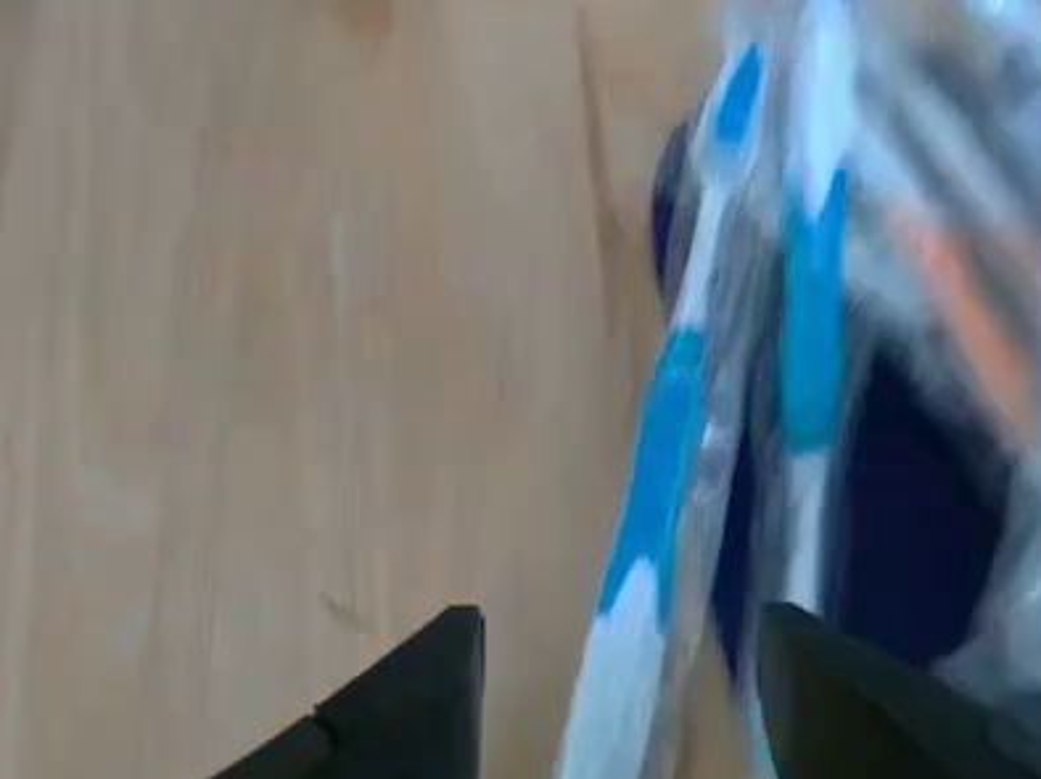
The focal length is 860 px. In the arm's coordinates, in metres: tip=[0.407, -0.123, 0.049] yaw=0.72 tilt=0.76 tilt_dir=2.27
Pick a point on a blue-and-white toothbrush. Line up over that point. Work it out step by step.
Blue-and-white toothbrush: at (614, 709)
Where the gripper would land: (589, 691)
Error right in the image ≈ 0.004 m
Error up in the image ≈ -0.003 m
Image right, in the arm's axes = (cos(yaw), sin(yaw)) = (cos(0.72), sin(0.72)) = (0.752, 0.659)
Image up, in the arm's axes = (-sin(yaw), cos(yaw)) = (-0.659, 0.752)
Move = error right × image right + error up × image up = 0.004 × (0.752, 0.659) + (-0.003) × (-0.659, 0.752) = (0.005, 0.000) m
Goal = tip + move = (0.407, -0.123) + (0.005, 0.000) = (0.412, -0.123) m
Distance to move = √(0.005² + 0.000²) = 0.005 m
Lined up before moving (within 0.02 m)? 0.005 < 0.02, so yes
